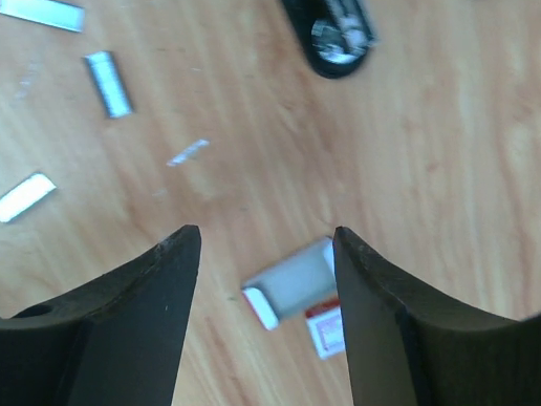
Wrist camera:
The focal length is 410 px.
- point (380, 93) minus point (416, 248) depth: -2 in.
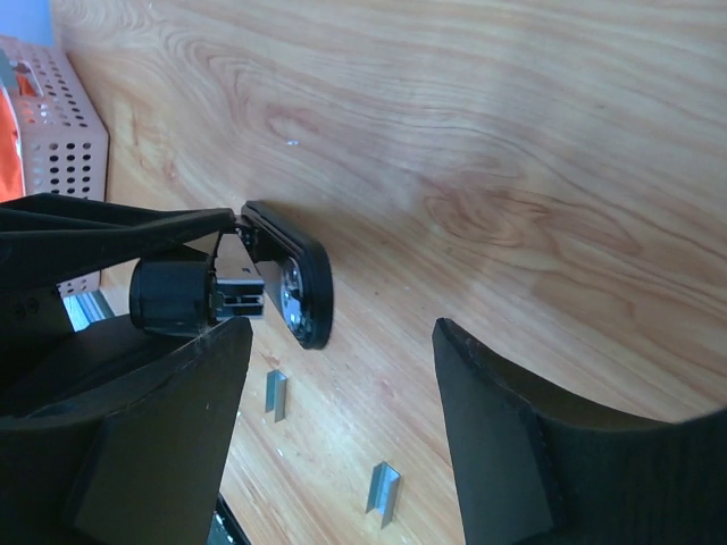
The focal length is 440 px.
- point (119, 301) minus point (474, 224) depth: 16 in.
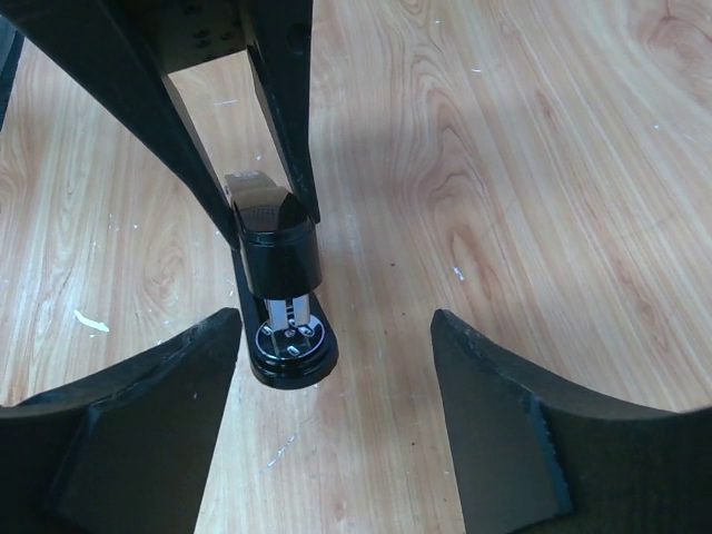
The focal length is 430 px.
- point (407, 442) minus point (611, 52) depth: -3 in.
